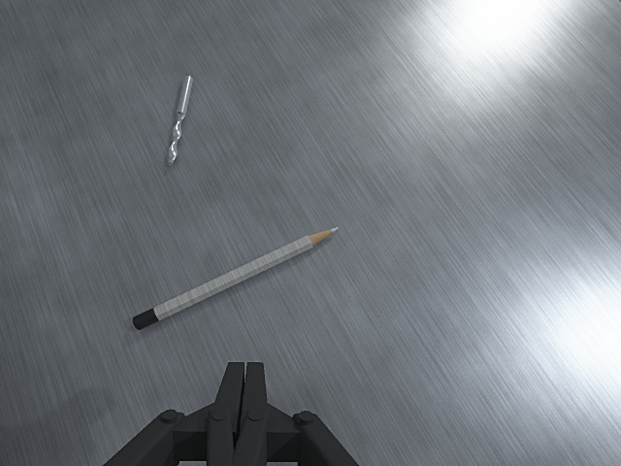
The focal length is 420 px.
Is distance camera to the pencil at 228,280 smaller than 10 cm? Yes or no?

no

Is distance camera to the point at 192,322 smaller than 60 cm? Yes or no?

yes

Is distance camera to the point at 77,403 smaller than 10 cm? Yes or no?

no

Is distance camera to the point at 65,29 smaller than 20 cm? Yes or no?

no

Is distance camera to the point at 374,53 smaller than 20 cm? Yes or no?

no

